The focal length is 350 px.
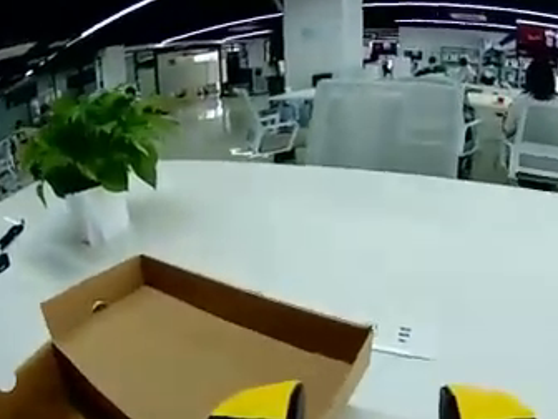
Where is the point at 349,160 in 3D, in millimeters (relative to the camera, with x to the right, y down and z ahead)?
(203, -144, 999)

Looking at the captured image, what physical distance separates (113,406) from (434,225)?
0.585 meters

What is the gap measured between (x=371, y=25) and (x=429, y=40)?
938 millimetres

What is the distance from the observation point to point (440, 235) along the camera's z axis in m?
0.571

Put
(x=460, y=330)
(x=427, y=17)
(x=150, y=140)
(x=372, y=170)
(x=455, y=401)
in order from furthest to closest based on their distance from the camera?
(x=427, y=17) > (x=372, y=170) > (x=150, y=140) > (x=460, y=330) > (x=455, y=401)

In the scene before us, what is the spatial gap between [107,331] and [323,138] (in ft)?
2.797

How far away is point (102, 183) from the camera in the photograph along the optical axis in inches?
25.15

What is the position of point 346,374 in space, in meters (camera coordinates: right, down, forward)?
(0.049, 0.132, 0.253)

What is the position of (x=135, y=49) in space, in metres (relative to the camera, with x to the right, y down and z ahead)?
(-2.673, -2.782, 5.370)

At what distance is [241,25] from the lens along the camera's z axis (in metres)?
4.980

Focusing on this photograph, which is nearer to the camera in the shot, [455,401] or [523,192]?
[455,401]

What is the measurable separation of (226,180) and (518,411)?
3.096 ft

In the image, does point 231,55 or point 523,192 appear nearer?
point 523,192

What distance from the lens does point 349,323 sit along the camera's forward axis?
26.2cm

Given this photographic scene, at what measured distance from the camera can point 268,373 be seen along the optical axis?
0.857ft

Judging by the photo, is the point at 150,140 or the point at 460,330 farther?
the point at 150,140

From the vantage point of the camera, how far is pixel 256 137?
113.35 inches

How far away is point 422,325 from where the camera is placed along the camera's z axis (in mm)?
379

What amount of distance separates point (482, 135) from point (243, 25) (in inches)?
160.54

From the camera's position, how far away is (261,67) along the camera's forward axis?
5.164m

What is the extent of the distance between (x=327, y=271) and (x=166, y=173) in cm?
79.9

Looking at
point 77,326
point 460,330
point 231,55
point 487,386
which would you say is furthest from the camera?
point 231,55

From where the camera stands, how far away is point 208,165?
3.793 ft
